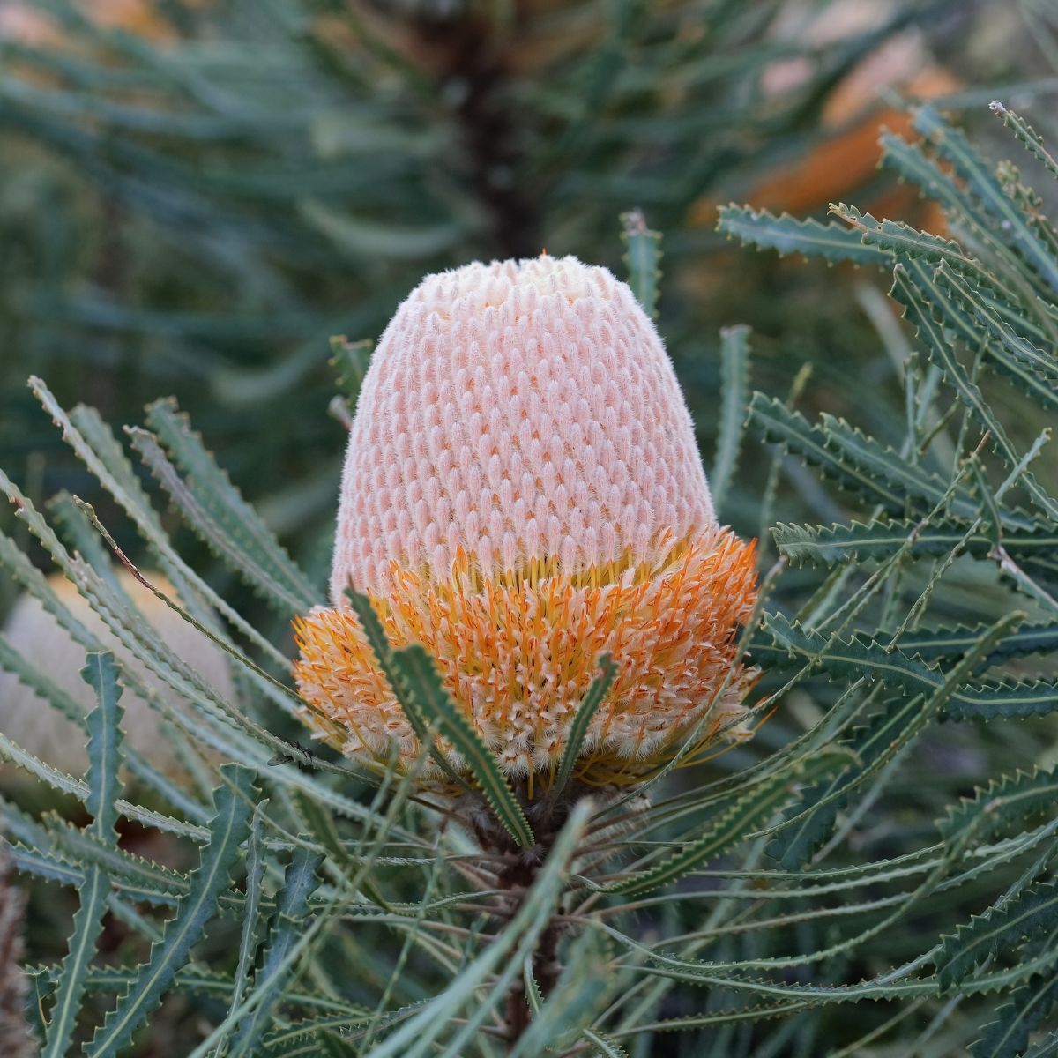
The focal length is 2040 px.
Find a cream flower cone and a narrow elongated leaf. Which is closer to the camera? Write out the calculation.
Cream flower cone: pixel (529, 531), depth ≈ 41.6 cm
Narrow elongated leaf: pixel (734, 823), depth ≈ 37.1 cm
Comparison: 37.1 < 41.6
Answer: narrow elongated leaf
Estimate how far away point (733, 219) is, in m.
0.458
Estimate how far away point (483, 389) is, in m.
0.423
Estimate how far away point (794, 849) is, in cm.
42.0
